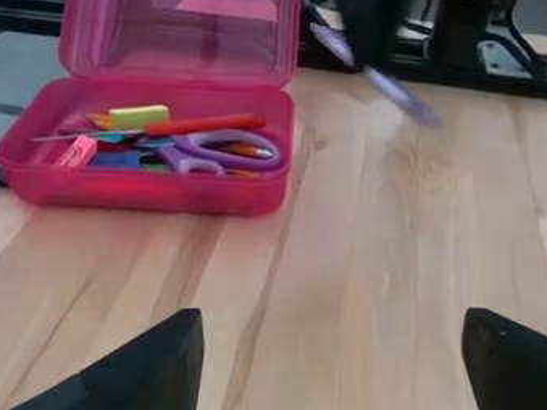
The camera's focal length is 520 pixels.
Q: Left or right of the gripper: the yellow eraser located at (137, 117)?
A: Left
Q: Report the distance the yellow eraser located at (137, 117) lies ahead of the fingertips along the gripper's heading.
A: Approximately 35.6 centimetres
